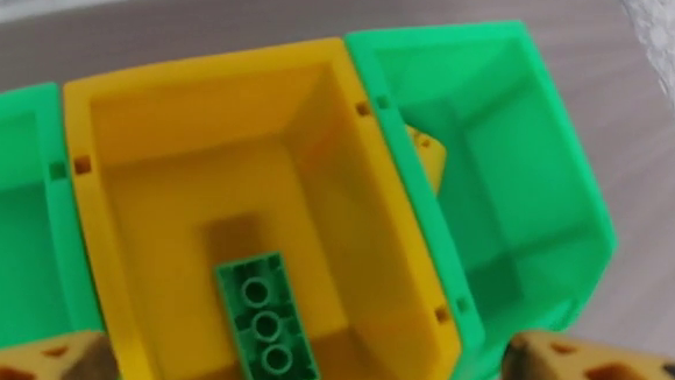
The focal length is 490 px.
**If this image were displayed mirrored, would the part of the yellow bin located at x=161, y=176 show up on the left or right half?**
right

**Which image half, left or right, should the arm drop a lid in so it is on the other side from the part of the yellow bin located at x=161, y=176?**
right

